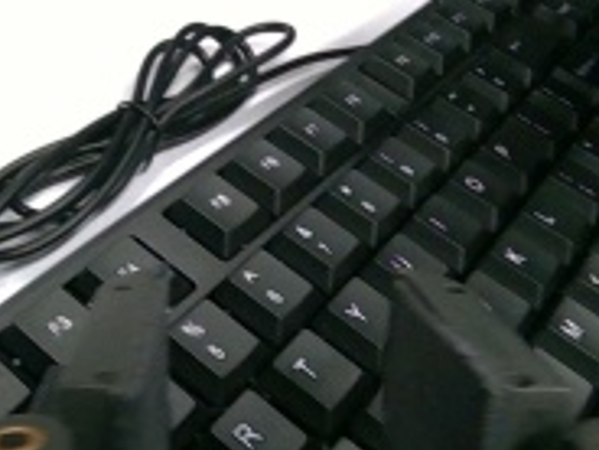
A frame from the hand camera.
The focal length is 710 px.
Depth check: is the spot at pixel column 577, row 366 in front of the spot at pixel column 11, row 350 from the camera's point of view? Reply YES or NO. NO.
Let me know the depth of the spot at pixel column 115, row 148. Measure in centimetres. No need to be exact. 18 cm.
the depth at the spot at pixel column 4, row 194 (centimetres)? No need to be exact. 16 cm.
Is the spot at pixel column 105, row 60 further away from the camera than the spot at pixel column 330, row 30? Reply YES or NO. NO.
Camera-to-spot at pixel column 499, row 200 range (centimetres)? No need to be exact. 19 cm.
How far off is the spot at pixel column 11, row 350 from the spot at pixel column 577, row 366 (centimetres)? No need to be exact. 12 cm.
